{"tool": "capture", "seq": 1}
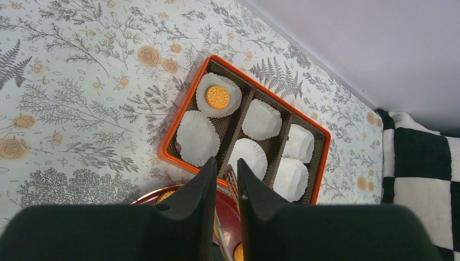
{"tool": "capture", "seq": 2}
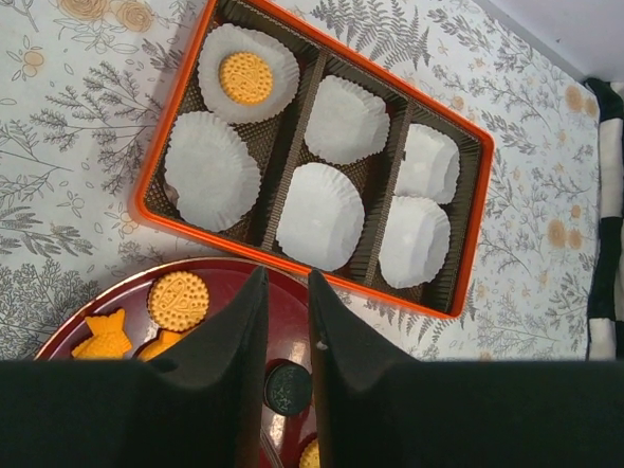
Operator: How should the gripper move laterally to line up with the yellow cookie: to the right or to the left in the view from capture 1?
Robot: Left
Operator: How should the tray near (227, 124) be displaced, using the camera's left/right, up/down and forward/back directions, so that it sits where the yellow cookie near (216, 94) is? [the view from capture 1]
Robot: Left: 2.2 centimetres, up: 5.7 centimetres, back: 0.3 centimetres
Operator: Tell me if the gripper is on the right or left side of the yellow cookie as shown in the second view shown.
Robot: Right
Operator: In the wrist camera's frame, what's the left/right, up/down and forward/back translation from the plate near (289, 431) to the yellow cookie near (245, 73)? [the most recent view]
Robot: Left: 3.8 centimetres, up: 31.9 centimetres, back: 0.6 centimetres
